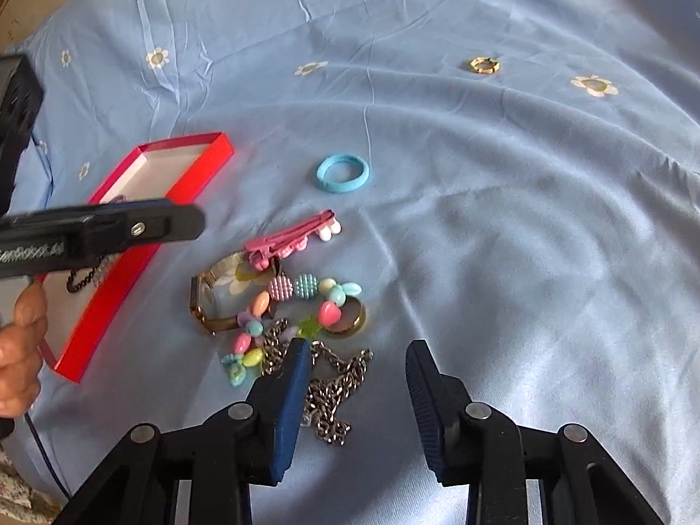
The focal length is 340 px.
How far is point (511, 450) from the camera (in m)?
0.059
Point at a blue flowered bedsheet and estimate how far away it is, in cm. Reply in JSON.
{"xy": [573, 218], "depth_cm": 15.0}
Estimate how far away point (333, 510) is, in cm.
10.1
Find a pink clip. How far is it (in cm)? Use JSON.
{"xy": [292, 240], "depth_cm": 19.7}
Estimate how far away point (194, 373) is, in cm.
16.2
